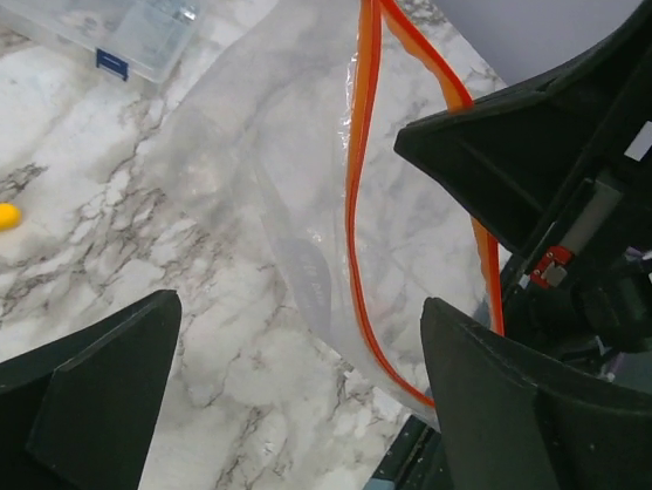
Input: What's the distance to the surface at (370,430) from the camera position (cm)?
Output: 40.8 cm
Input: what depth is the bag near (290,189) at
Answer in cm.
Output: 45.5 cm
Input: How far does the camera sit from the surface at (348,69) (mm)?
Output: 520 mm
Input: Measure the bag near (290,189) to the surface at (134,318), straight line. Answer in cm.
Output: 34.8 cm
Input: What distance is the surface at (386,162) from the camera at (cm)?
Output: 52.2 cm
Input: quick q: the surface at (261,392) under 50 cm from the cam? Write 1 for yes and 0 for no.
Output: 1
